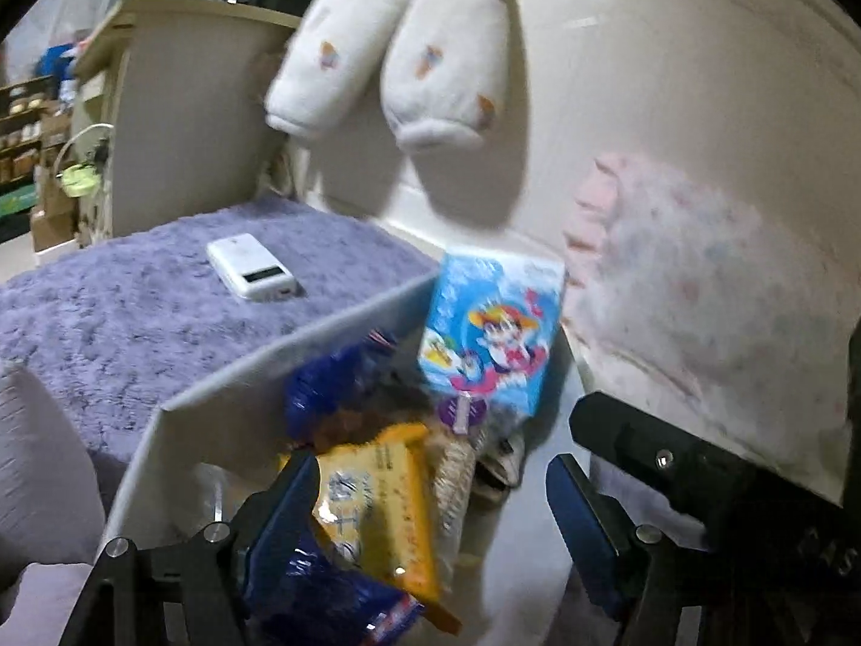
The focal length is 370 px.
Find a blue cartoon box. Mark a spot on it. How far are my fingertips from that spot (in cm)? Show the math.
Where the fingertips would meet: at (433, 458), depth ≈ 13.1 cm
Blue cartoon box: at (492, 335), depth ≈ 22.5 cm
Forward = object depth − fingertip depth = 22.5 − 13.1 = 9.4 cm
Right of the fingertips ≈ 3.6 cm
Down from the fingertips ≈ -5.0 cm
Straight-line distance = √(forward² + right² + down²) = √(9.4² + 3.6² + (-5.0)²) = 11.2 cm
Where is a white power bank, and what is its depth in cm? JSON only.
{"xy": [251, 268], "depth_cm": 35.2}
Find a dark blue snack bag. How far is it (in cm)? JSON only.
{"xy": [318, 608], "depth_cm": 9.9}
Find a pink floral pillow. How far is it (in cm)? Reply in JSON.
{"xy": [698, 311], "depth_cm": 28.9}
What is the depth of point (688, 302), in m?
0.292
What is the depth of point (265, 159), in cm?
57.1
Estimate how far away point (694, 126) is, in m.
0.301
